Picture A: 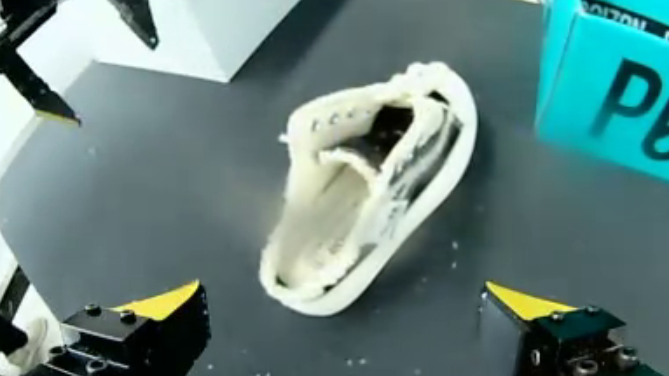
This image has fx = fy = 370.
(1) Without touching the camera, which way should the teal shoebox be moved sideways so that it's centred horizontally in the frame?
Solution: left
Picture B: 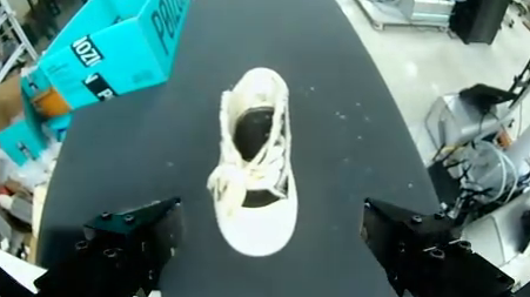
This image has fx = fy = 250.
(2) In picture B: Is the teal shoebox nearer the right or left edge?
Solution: left
